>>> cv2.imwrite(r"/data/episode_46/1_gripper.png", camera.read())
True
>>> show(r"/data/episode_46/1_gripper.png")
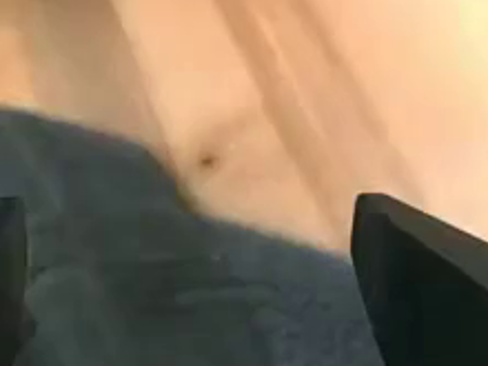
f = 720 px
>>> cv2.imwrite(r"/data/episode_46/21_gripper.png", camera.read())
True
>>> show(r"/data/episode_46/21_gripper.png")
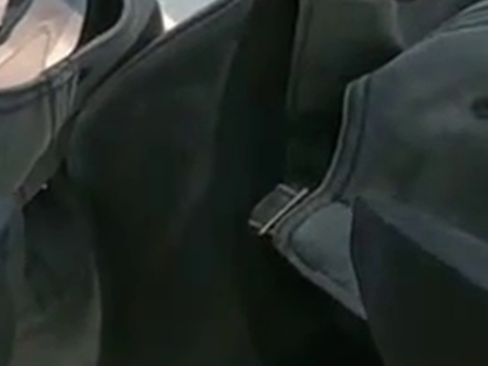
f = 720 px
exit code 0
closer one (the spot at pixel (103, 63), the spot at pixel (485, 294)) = the spot at pixel (485, 294)
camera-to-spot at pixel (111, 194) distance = 28.6 centimetres
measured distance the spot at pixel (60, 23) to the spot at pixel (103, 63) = 2.7 centimetres
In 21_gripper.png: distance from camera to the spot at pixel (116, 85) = 26.6 centimetres
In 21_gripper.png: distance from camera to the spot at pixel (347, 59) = 22.2 centimetres
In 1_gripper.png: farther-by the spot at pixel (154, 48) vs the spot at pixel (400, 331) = 12.6 centimetres
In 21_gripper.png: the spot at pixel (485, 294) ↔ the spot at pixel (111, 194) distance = 22.1 centimetres
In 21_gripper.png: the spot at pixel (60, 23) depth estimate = 26.2 centimetres
